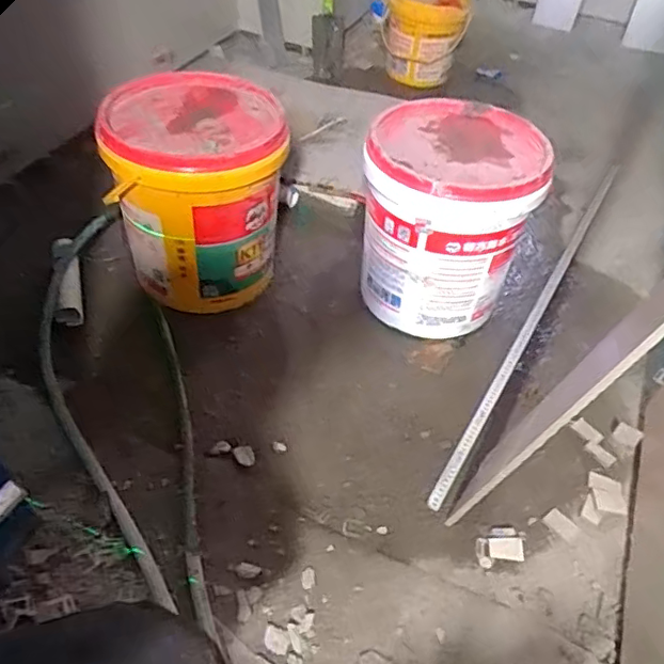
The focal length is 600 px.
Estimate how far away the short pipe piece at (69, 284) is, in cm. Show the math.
Opposite edges: (66, 237), (70, 327)
Physical size ≈ 16.8 cm
Size in pixels = √((70 − 66)² + (327 − 237)²) = 90 px
Depth = focal length × physical size / size in pixels = 600 × 16.8 / 90 = 112.0 cm
